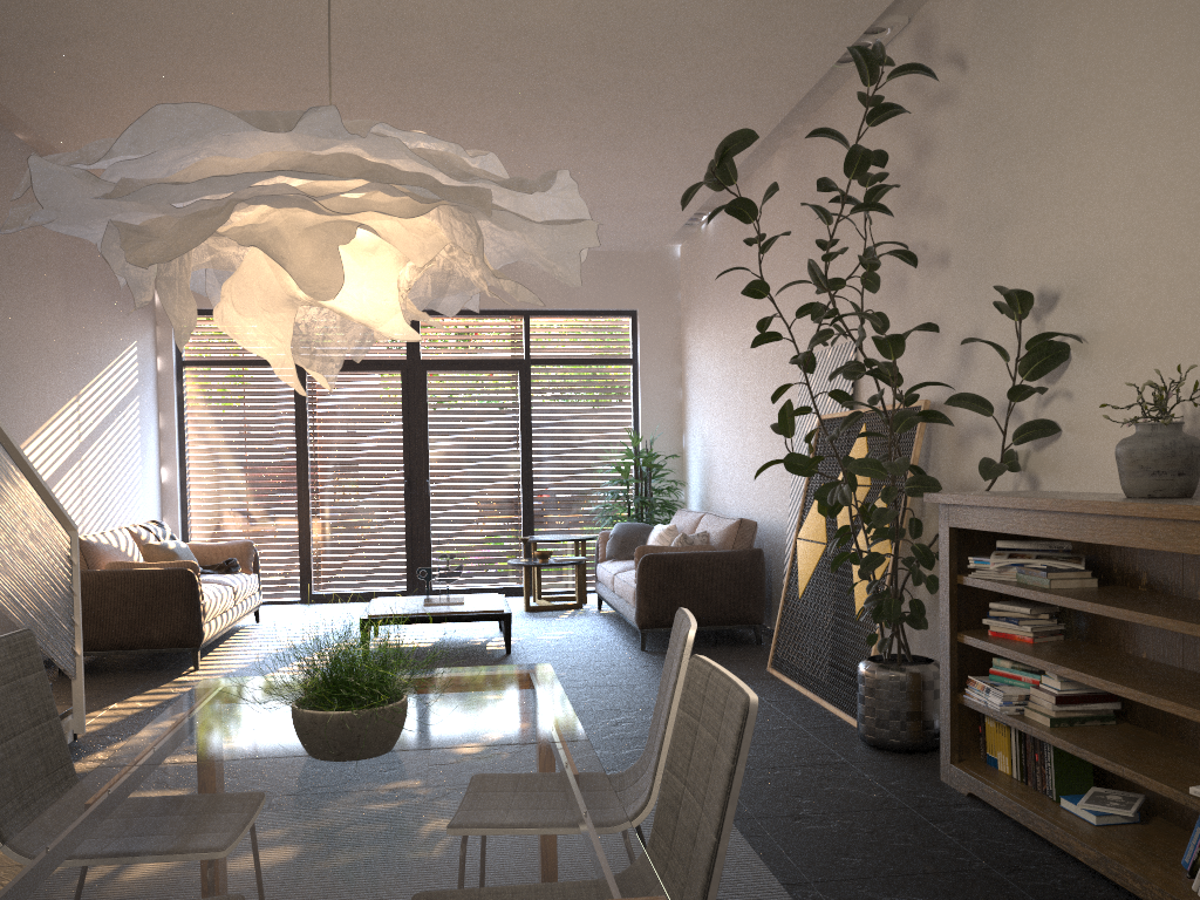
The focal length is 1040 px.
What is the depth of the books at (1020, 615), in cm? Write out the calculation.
Edge pixels: (990, 606), (1053, 617)
Physical size ~ 24.7 cm
Size in pixels = sqrt((1053 - 990)**2 + (617 - 606)**2) = 64 px
Distance = focal length * physical size / size in pixels = 1040 * 24.7 / 64 = 401.4 cm
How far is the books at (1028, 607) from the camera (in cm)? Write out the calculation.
Edge pixels: (989, 603), (1058, 610)
Physical size ~ 26.6 cm
Size in pixels = sqrt((1058 - 989)**2 + (610 - 603)**2) = 69 px
Distance = focal length * physical size / size in pixels = 1040 * 26.6 / 69 = 400.9 cm
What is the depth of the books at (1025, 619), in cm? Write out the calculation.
Edge pixels: (984, 618), (1058, 623)
Physical size ~ 28.3 cm
Size in pixels = sqrt((1058 - 984)**2 + (623 - 618)**2) = 74 px
Distance = focal length * physical size / size in pixels = 1040 * 28.3 / 74 = 397.7 cm
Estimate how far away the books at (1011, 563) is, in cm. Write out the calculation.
Edge pixels: (969, 563), (1050, 563)
Physical size ~ 31.1 cm
Size in pixels = 1050 - 969 = 81 px
Distance = focal length * physical size / size in pixels = 1040 * 31.1 / 81 = 399.3 cm
